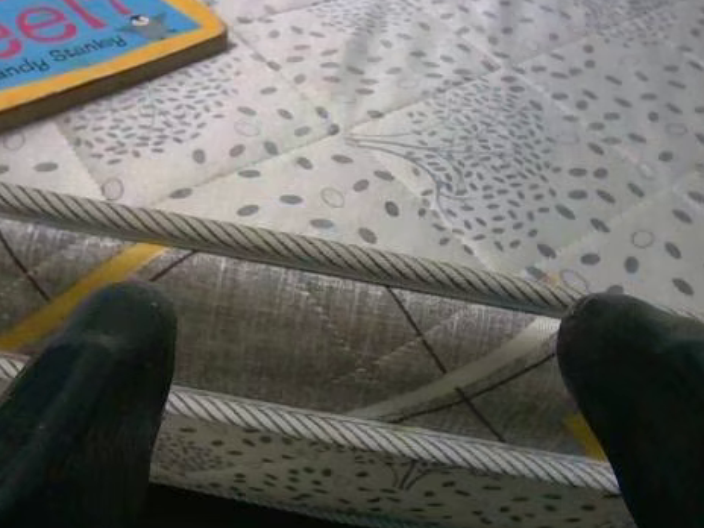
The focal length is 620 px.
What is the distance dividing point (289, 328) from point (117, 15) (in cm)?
18.4

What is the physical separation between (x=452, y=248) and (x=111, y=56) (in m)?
0.18

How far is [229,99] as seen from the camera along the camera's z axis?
11.16 inches

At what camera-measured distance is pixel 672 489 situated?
0.07 metres

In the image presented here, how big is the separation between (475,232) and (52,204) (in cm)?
16.4

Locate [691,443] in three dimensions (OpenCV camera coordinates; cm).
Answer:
(3.8, 2.0, 7.0)

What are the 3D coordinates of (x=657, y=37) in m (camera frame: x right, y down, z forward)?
(0.176, -0.131, 0.362)

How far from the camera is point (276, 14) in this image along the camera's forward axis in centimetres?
33.4

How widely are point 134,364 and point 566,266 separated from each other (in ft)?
0.66

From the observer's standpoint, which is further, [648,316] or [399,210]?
[399,210]

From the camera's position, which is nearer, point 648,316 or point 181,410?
point 648,316

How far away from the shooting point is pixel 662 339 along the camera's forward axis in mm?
79

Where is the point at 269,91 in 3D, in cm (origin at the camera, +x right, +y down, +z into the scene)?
(-3.9, -8.1, 29.1)

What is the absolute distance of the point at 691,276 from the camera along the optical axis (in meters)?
0.25

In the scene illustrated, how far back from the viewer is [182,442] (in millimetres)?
302

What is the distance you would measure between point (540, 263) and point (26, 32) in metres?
0.25

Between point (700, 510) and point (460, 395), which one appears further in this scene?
point (460, 395)

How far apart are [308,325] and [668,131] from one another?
0.679ft

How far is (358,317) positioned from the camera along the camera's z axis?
0.751ft

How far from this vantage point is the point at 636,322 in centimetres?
8.6

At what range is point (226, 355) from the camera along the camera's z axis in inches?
9.44
